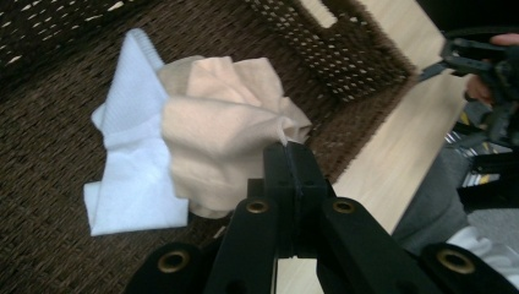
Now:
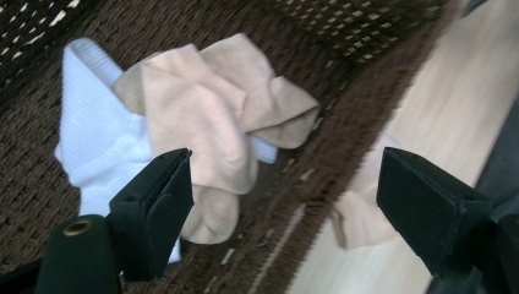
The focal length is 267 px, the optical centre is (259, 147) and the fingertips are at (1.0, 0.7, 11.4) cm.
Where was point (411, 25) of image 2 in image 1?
[387, 83]
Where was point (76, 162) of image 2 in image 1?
[114, 128]
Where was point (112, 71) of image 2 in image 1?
[155, 60]
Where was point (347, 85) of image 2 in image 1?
[331, 115]
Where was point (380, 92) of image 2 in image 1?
[362, 123]
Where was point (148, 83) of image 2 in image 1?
[194, 78]
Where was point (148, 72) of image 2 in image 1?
[197, 70]
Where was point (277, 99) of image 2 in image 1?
[283, 113]
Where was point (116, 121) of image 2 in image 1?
[155, 102]
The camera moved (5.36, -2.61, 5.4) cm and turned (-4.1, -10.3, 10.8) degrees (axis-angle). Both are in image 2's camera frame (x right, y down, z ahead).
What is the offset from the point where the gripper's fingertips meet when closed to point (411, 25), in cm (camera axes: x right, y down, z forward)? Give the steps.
Match in image 1: (387, 83)
Lens distortion: small
With the camera's turn undone = (387, 83) rotated by (4.1, 10.3, -10.8) degrees = (437, 23)
Parallax in x = 437 − 411 = 26 px
Pixels from centre = 437 − 259 = 178 px
Depth = (focal length × move right − pixels from centre × move ahead) ÷ parallax = (267 × 5.36 − 178 × 5.4) ÷ 26 = (1431.12 − 961.2) ÷ 26 = 469.92 ÷ 26 = 18.1 cm
Right of the camera ≈ 10.5 cm
Down from the camera ≈ -8.3 cm
Offset = (right, down, depth) − fingertips = (10.5, -8.3, 18.1) − (1.0, 0.7, 11.4) = (9.5, -9.0, 6.7) cm
Is that point where the fingertips would close? no
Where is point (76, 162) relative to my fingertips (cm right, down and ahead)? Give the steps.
Match in image 1: (114, 128)
Lens distortion: small
With the camera's turn undone = (114, 128) rotated by (4.1, 10.3, -10.8) degrees = (168, 132)
Parallax in x = 168 − 76 = 92 px
Pixels from centre = 168 − 259 = -91 px
Depth = (focal length × move right − pixels from centre × move ahead) ÷ parallax = (267 × 5.36 − (-91) × 5.4) ÷ 92 = (1431.12 − (-491.4)) ÷ 92 = 1922.52 ÷ 92 = 20.9 cm
Right of the camera ≈ -14.5 cm
Down from the camera ≈ 1.2 cm
Offset = (right, down, depth) − fingertips = (-14.5, 1.2, 20.9) − (1.0, 0.7, 11.4) = (-15.5, 0.5, 9.5) cm
Is that point where the fingertips would close? no
